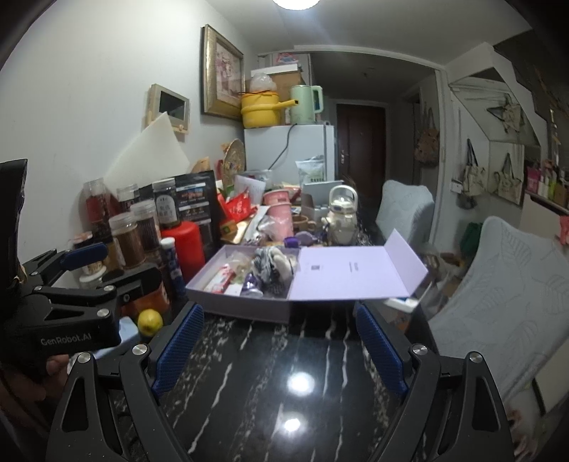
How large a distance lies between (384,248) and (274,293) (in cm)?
29.9

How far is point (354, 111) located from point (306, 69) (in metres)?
2.307

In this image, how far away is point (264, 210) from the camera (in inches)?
25.86

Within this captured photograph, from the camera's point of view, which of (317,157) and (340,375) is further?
(317,157)

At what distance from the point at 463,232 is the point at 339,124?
282.7 cm

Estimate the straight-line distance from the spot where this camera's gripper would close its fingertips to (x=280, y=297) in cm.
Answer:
35.3

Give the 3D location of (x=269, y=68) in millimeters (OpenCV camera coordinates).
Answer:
(-68, -1113, 1075)

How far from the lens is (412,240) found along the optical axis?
601mm

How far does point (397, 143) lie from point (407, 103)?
0.762 m

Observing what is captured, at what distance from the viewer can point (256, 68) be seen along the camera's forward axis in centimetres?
139.1

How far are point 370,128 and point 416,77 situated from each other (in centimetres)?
178.9

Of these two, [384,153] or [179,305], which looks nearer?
[179,305]

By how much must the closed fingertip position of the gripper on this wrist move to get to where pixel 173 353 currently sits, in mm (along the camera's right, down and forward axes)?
(-48, 12, -50)

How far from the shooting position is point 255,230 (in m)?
0.640

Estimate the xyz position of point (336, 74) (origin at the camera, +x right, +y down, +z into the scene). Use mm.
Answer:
(681, -2037, 2010)

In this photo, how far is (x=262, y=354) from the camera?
0.339 m

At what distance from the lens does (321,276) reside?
437 millimetres

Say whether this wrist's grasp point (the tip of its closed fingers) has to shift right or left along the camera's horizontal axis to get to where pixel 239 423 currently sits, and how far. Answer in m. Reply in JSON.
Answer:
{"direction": "left", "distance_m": 0.056}

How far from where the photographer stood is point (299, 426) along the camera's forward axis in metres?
0.213

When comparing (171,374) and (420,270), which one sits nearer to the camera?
(171,374)

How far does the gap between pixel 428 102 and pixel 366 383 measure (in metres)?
2.624

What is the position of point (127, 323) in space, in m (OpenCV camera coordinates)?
(-0.311, 0.166, 0.347)

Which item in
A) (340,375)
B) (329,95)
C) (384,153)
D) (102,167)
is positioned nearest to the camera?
(340,375)

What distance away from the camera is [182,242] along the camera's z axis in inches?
18.70

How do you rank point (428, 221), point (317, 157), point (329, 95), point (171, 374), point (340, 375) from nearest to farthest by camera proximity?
point (171, 374), point (340, 375), point (428, 221), point (317, 157), point (329, 95)

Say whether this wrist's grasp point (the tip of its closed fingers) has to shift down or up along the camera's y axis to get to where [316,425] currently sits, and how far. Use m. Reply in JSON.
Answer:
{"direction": "down", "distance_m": 0.206}

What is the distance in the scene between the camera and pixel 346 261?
47.9 cm
